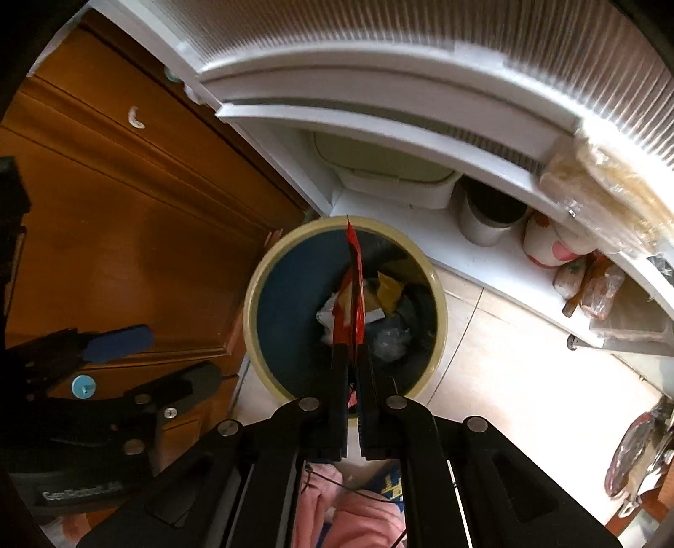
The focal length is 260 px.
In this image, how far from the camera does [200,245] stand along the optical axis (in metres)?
0.29

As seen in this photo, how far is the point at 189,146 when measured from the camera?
208 mm

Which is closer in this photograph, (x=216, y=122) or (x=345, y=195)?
(x=216, y=122)

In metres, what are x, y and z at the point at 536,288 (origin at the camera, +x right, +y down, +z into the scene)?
(0.312, 0.001, 0.343)

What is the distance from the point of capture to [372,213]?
0.41 m

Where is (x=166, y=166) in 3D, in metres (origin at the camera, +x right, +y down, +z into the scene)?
(-0.178, -0.121, 0.196)

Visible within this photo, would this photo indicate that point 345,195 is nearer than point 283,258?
No

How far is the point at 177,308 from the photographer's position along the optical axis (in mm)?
298

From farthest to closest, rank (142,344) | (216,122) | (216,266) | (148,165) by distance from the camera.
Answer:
(216,266) → (216,122) → (148,165) → (142,344)

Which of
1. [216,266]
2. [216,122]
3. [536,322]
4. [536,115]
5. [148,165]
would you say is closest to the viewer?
[536,115]

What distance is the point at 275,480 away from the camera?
46mm

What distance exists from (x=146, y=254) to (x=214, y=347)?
226mm

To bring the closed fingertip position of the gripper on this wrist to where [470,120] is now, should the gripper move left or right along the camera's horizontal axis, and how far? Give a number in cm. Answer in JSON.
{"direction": "right", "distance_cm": 5.9}

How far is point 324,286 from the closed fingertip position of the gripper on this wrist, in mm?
308

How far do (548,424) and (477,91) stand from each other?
23.52 inches

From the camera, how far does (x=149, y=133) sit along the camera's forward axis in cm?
15.8

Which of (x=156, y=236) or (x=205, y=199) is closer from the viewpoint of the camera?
(x=156, y=236)

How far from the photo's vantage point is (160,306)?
26.9 centimetres

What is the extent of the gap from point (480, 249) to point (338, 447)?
0.39m

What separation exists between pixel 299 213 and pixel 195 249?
22.3 cm

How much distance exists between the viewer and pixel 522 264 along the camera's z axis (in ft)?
1.14

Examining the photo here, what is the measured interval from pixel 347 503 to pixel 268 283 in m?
0.42

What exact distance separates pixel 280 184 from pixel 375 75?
30.1 cm

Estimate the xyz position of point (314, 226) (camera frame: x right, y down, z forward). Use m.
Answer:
(-0.035, -0.071, 0.301)

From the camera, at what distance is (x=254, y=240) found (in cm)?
38.8

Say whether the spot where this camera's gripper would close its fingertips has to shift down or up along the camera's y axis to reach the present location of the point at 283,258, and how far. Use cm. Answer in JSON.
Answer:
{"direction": "up", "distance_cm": 7.2}

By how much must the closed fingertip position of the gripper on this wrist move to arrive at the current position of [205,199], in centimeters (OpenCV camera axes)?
(-16.6, -14.1, 13.7)
